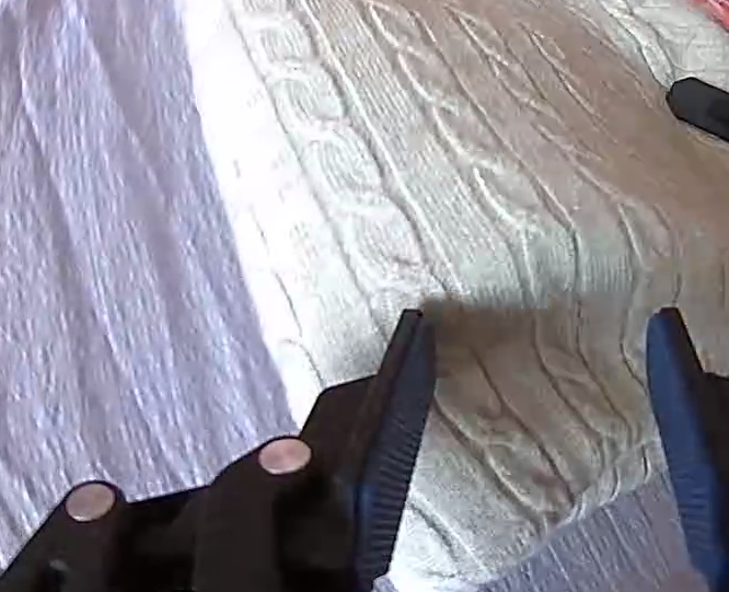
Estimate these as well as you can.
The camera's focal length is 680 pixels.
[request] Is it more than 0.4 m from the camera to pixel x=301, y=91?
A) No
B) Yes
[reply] A
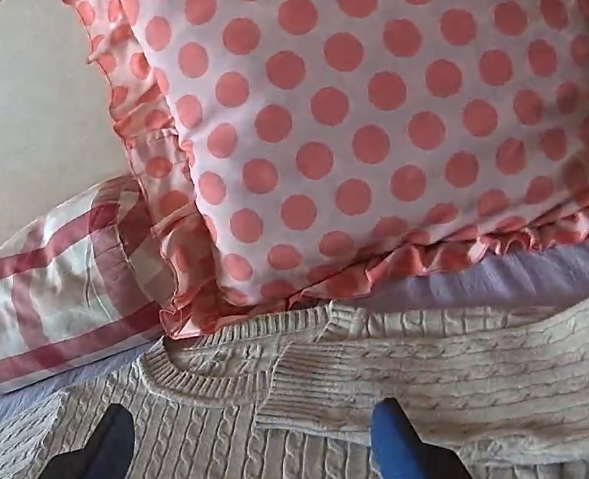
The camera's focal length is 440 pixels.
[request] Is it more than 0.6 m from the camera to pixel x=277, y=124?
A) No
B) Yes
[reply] A
